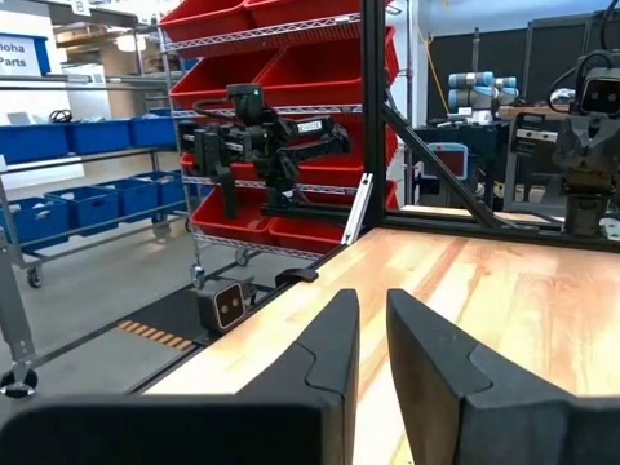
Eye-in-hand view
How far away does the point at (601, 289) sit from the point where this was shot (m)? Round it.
0.51 meters
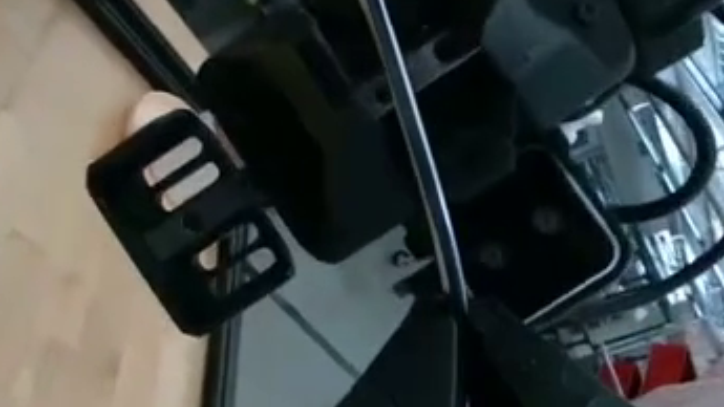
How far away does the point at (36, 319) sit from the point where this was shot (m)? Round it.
0.54 meters
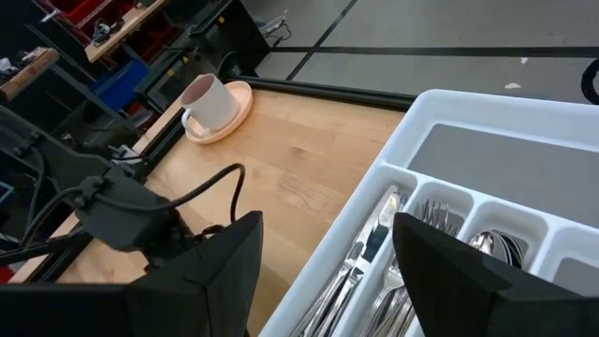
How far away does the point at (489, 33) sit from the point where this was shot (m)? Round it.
1.67 meters
